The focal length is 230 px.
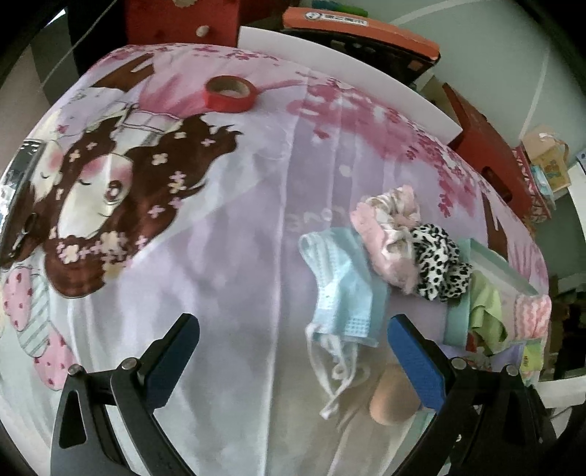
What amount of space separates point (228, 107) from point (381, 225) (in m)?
0.173

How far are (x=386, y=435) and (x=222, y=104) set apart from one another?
0.325m

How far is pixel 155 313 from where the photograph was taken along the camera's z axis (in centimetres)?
11.7

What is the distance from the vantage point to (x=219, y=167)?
0.158m

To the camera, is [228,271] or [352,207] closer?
[228,271]

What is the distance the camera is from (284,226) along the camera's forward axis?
15.6 centimetres

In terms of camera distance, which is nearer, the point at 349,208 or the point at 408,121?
the point at 349,208

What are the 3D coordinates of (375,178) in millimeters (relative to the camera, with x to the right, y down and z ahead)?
(80, -70, 197)

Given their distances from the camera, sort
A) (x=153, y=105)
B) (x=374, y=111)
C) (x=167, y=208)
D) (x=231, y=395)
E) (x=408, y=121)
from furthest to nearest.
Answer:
(x=408, y=121), (x=374, y=111), (x=153, y=105), (x=167, y=208), (x=231, y=395)

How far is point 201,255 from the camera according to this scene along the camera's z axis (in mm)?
135

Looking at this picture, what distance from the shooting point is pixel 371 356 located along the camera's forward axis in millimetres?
143

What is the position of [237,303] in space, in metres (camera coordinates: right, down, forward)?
(-0.033, 0.031, 0.133)

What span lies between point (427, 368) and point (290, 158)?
6.82 inches

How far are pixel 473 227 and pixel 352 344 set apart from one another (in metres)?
0.246

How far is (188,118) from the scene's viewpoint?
167 millimetres

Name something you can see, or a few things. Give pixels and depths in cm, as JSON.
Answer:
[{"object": "red tape roll", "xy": [230, 93], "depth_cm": 18.7}, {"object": "printed cloth", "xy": [227, 234], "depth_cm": 14.4}, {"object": "blue face mask", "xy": [339, 289], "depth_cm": 12.7}]

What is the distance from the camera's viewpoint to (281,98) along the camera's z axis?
0.202 metres

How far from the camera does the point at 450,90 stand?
348 millimetres
